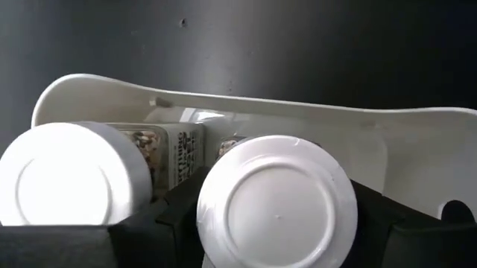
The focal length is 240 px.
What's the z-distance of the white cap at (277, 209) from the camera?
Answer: approximately 6.6 centimetres
